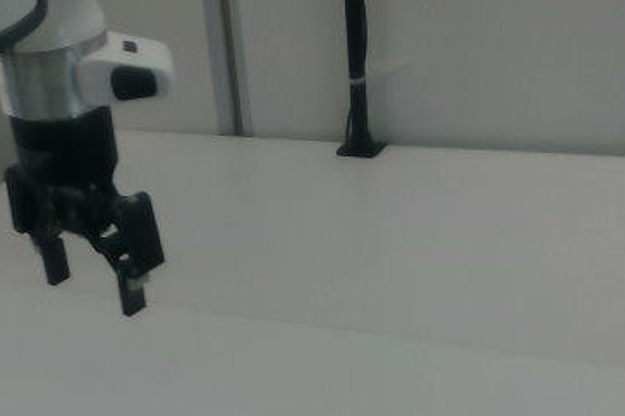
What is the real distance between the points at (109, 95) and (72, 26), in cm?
5.3
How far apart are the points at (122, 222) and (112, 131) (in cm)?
7.0
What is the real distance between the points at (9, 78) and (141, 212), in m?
0.13
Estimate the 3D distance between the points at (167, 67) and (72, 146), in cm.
8.9
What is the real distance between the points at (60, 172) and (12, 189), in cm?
9.9
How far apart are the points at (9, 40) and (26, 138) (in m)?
0.10
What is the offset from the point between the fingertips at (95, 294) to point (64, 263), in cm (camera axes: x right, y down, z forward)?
-2.9, -2.8, 2.2
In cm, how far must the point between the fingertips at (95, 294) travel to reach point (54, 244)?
5.5
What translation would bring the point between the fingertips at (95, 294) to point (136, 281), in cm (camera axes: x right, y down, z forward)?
3.8, -0.8, -4.6
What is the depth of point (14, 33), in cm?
66.7
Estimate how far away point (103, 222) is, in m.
0.80
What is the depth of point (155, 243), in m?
0.79
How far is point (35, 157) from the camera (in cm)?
76.4
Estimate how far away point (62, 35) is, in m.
0.71
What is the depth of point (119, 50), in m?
0.74
